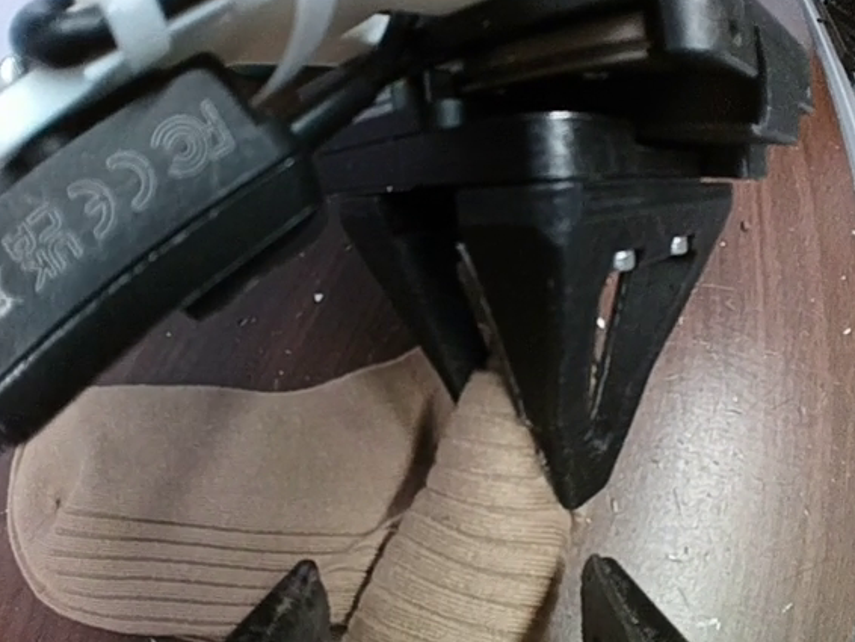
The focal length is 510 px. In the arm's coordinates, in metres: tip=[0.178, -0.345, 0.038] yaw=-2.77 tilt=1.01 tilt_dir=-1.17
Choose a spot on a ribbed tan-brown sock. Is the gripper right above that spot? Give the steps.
Ribbed tan-brown sock: at (456, 597)
Spot straight below the gripper: (453, 583)
Error right in the image: about 0.001 m
Error up in the image: about -0.004 m
Image right, in the arm's axes = (cos(yaw), sin(yaw)) = (cos(-2.77), sin(-2.77)) = (-0.932, -0.363)
Image up, in the arm's axes = (-sin(yaw), cos(yaw)) = (0.363, -0.932)
Move = error right * image right + error up * image up = 0.001 * (-0.932, -0.363) + (-0.004) * (0.363, -0.932) = (-0.002, 0.003) m
Target = tip + move = (0.178, -0.345) + (-0.002, 0.003) = (0.176, -0.342) m
Length of the move = sqrt((-0.002)^2 + 0.003^2) = 0.004 m
Lined up (within 0.02 m)? 0.004 < 0.02, so yes
